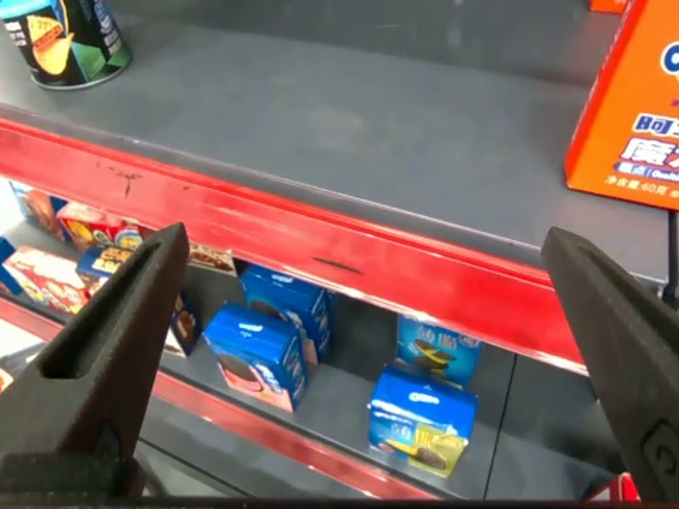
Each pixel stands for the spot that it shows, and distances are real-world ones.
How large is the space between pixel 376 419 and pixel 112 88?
38.3 cm

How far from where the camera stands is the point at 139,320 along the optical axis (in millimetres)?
88

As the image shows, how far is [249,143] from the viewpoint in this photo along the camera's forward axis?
261 mm

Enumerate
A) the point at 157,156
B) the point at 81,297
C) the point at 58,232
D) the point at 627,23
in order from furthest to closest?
1. the point at 58,232
2. the point at 81,297
3. the point at 157,156
4. the point at 627,23

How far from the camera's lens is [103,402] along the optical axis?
73mm

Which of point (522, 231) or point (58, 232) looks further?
point (58, 232)

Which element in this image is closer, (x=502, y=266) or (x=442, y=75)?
(x=502, y=266)

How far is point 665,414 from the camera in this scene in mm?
78

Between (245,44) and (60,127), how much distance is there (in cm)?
14.0

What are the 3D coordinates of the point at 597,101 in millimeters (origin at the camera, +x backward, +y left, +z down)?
(-191, -107, -63)

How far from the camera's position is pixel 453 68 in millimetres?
300

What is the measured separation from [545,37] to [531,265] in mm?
204

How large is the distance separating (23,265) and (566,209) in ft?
2.273

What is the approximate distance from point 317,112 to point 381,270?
110 millimetres

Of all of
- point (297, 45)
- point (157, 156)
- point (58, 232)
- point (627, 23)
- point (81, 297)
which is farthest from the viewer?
point (58, 232)

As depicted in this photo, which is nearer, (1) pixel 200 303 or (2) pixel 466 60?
(2) pixel 466 60

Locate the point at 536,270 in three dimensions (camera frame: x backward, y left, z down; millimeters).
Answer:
(-199, -85, 7)

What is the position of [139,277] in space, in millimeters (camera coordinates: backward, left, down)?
(-98, 43, 5)

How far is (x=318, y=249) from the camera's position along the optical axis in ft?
0.776

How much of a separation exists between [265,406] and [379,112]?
438mm

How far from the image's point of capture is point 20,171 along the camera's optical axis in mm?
305

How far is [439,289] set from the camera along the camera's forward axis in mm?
219

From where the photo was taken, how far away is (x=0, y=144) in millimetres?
301
